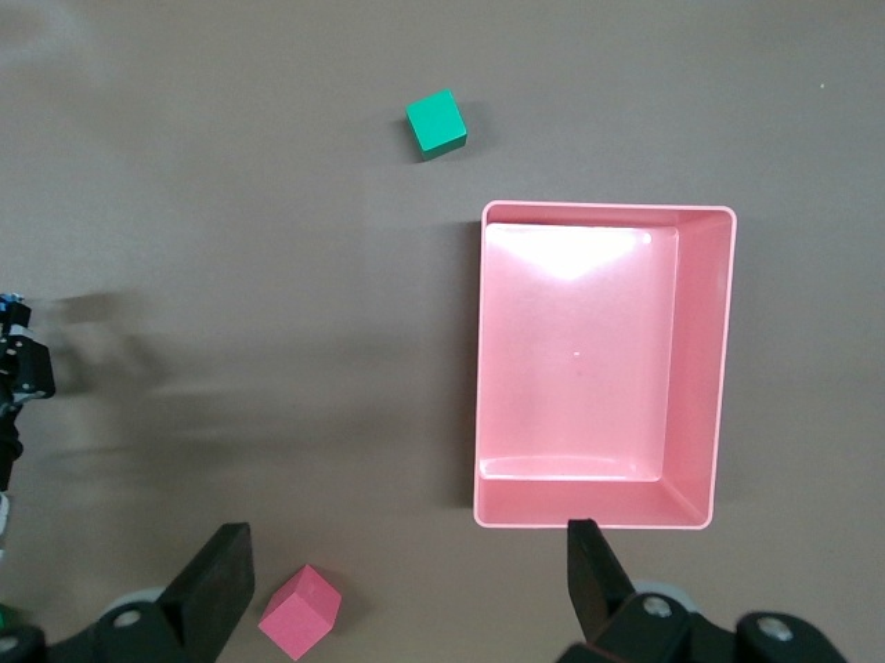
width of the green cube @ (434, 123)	54 millimeters
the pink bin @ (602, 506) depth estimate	581 millimeters
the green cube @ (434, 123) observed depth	548 millimeters
